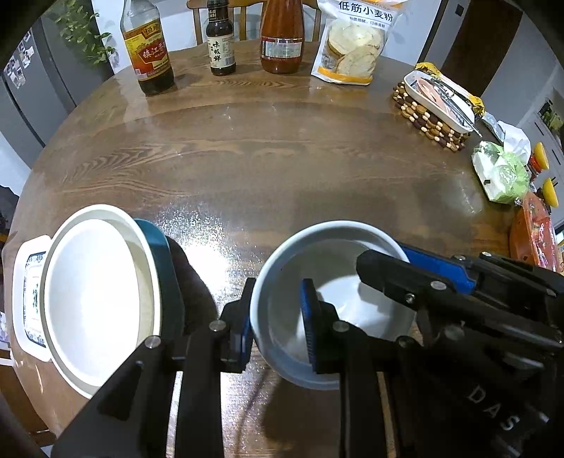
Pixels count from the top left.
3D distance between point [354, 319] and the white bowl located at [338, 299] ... 0.016 m
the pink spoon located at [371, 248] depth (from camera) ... Not in the image
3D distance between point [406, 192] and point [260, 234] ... 0.167 m
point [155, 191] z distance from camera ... 0.193 m
